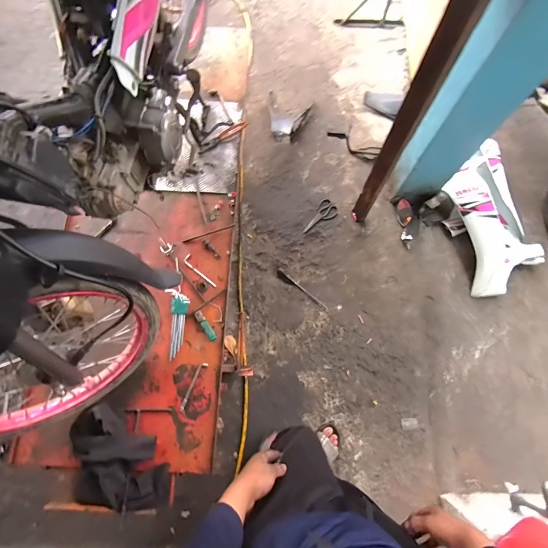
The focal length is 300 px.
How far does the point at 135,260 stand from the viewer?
67.0cm

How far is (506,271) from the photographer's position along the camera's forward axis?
1.411 metres

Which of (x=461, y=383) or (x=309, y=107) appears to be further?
(x=309, y=107)

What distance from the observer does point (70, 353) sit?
684mm

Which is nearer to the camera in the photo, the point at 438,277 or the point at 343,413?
the point at 343,413

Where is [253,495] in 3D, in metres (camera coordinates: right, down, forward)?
(-0.035, 0.374, 0.500)

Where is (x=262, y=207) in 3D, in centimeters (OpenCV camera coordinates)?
(-5.7, -34.4, 152.6)

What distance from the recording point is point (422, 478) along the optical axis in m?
1.197

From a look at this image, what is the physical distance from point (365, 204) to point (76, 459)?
137.6 centimetres

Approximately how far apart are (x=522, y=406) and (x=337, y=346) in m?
0.823

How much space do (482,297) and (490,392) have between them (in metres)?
0.435

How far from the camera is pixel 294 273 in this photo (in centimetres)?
144.6

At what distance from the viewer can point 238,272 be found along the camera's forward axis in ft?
4.728

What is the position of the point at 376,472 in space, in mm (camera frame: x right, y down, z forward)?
(421, 814, 1214)

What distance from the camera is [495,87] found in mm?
1179

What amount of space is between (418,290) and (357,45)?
1.477 m

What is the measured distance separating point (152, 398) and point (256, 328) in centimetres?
56.0

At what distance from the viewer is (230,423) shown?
127.3 cm

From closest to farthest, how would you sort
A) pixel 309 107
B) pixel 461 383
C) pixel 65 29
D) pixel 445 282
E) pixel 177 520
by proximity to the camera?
1. pixel 65 29
2. pixel 177 520
3. pixel 461 383
4. pixel 445 282
5. pixel 309 107

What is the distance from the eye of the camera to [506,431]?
4.080ft

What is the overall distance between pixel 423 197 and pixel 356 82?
0.891 m

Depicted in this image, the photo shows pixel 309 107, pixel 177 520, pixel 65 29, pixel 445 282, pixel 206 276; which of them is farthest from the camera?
pixel 309 107
